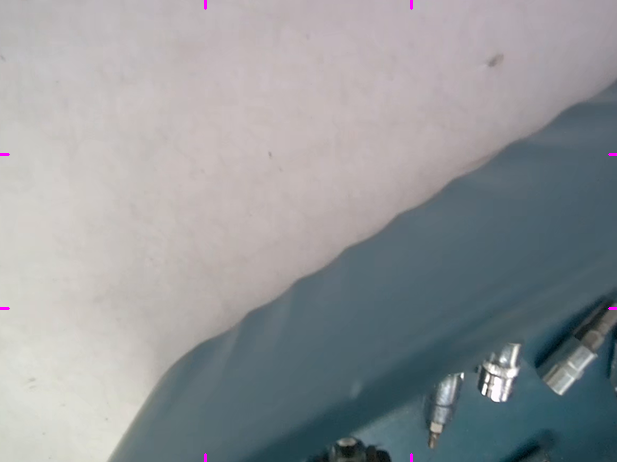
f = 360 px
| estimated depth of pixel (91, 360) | 110 mm. |
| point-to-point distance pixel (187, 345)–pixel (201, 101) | 66 mm. |
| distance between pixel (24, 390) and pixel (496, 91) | 156 mm. |
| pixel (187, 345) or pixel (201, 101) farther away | Pixel (187, 345). |
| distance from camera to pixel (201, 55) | 84 mm. |
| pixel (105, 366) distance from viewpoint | 111 mm. |
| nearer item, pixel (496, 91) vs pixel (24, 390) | Pixel (496, 91). |
